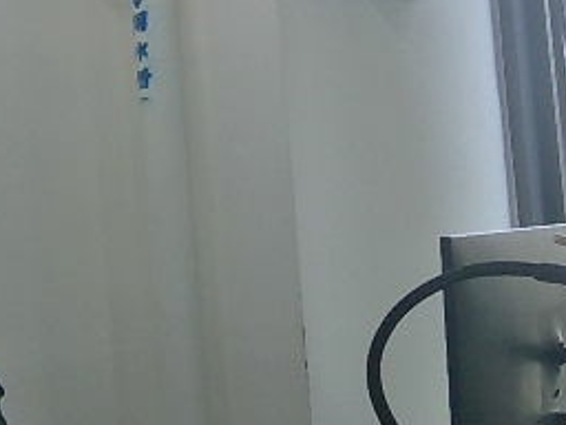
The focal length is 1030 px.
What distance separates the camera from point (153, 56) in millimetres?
2748

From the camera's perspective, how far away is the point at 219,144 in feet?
8.835

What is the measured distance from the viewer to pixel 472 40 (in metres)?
3.124

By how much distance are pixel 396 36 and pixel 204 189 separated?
2.275ft

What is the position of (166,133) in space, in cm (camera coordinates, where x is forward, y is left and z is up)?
(275.8, 31.3, 21.2)

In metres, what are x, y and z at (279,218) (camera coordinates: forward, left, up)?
(2.565, 0.009, -0.014)

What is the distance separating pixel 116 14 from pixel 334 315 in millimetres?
1054

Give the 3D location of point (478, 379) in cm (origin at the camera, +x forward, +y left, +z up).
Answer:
(109.1, -20.6, -17.6)

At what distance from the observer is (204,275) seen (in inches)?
108.29

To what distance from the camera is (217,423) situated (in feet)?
8.945

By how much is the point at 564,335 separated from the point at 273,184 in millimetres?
1356

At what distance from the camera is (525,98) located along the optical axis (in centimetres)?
317.4

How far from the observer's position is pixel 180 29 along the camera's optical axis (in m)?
2.786

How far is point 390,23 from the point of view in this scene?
2.867 m

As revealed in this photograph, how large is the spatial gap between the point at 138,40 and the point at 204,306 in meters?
0.743

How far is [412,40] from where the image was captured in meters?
2.923
